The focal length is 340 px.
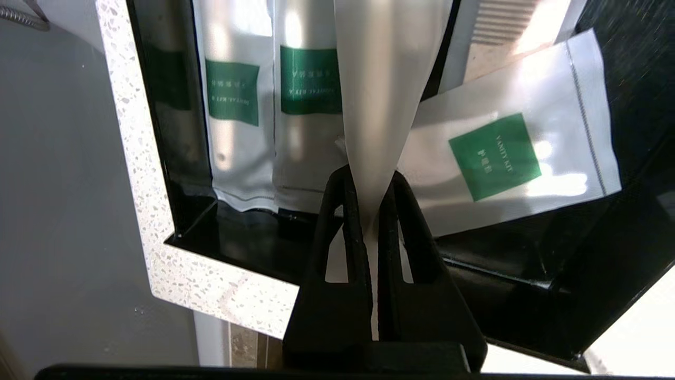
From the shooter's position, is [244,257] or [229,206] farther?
[229,206]

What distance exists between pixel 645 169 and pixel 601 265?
0.140ft

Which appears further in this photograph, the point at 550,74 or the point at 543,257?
the point at 543,257

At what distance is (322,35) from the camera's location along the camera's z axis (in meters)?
0.13

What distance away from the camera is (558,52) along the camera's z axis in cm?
11.9

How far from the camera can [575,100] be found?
123 millimetres

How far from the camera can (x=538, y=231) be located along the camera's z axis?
6.61 inches

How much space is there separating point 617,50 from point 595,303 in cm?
10.0

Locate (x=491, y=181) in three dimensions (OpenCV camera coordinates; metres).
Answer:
(0.064, -0.005, 0.142)

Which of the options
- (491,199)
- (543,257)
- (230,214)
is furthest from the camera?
(230,214)

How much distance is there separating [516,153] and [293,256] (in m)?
0.12

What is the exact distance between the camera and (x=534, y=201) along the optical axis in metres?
0.14

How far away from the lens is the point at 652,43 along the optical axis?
11.5 cm

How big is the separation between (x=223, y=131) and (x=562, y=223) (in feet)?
0.56

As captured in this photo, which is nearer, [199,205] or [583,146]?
[583,146]

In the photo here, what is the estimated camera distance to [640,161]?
0.13 meters

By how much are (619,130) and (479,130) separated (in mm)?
51

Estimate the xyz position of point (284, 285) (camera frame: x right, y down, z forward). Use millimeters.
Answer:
(-38, 64, 239)

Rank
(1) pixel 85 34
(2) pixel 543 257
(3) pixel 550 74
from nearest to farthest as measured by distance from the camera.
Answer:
(3) pixel 550 74, (2) pixel 543 257, (1) pixel 85 34

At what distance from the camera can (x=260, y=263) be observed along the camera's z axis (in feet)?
0.57

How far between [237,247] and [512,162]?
0.449 ft

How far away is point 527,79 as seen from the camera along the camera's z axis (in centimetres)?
12.4

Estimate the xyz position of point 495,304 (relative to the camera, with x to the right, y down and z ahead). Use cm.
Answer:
(7.9, 5.6, 17.1)
